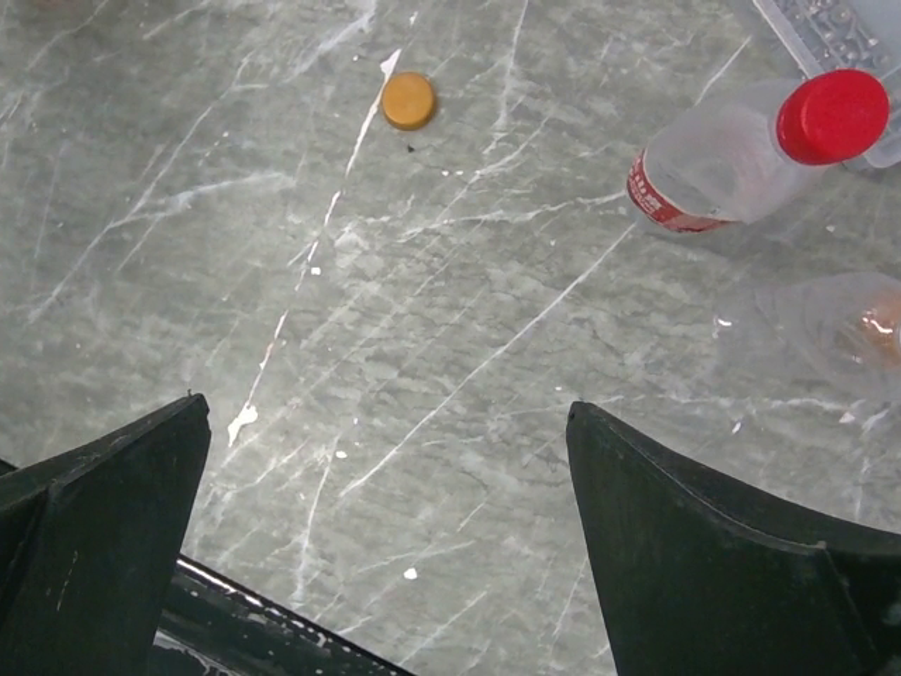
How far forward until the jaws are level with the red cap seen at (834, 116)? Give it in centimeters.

11.4 centimetres

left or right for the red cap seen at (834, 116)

right

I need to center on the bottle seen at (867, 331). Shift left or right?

right

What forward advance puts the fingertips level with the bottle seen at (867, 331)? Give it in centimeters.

18.8 centimetres

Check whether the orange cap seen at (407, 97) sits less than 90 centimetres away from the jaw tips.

yes

